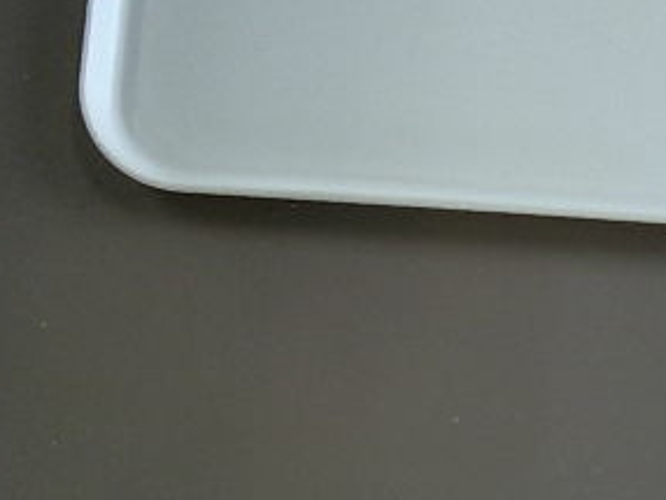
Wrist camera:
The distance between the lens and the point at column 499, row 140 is 0.351 metres.
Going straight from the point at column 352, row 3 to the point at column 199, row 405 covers 0.141 metres.
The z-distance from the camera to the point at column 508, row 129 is 0.352 metres.
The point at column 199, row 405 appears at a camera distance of 0.344 metres.
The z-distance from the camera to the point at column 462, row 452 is 0.334 metres.
